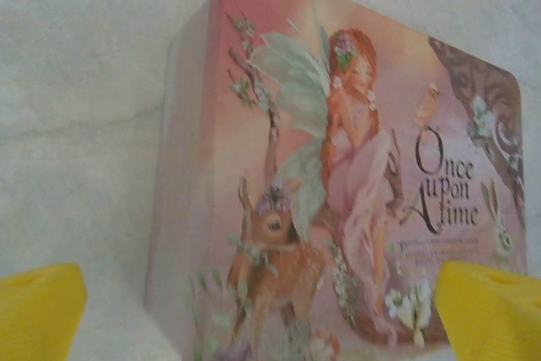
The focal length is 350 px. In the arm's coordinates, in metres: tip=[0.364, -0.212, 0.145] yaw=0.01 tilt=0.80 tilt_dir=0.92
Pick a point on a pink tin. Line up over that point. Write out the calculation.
Pink tin: pixel (210, 201)
Where the gripper would land: (198, 259)
Gap right in the picture ≈ 0.002 m
Gap up in the picture ≈ 0.021 m
Picture right, in the arm's axes = (cos(yaw), sin(yaw)) = (cos(0.01), sin(0.01)) = (1.000, 0.010)
Picture up, in the arm's axes = (-sin(yaw), cos(yaw)) = (-0.010, 1.000)
Move = gap right × picture right + gap up × picture up = 0.002 × (1.000, 0.010) + 0.021 × (-0.010, 1.000) = (0.002, 0.021) m
Target = tip + move = (0.364, -0.212) + (0.002, 0.021) = (0.366, -0.191) m
Distance to move = √(0.002² + 0.021²) = 0.021 m
Lined up before moving (within 0.02 m)? 0.021 ≥ 0.02, so no
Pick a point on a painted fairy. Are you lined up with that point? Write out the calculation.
Painted fairy: pixel (356, 126)
Where the gripper would land: (198, 259)
Gap right in the picture ≈ 0.077 m
Gap up in the picture ≈ 0.056 m
Picture right, in the arm's axes = (cos(yaw), sin(yaw)) = (cos(0.01), sin(0.01)) = (1.000, 0.010)
Picture up, in the arm's axes = (-sin(yaw), cos(yaw)) = (-0.010, 1.000)
Move = gap right × picture right + gap up × picture up = 0.077 × (1.000, 0.010) + 0.056 × (-0.010, 1.000) = (0.076, 0.057) m
Target = tip + move = (0.364, -0.212) + (0.076, 0.057) = (0.440, -0.155) m
Distance to move = √(0.076² + 0.057²) = 0.095 m
Lined up (within 0.02 m)? 0.095 ≥ 0.02, so no
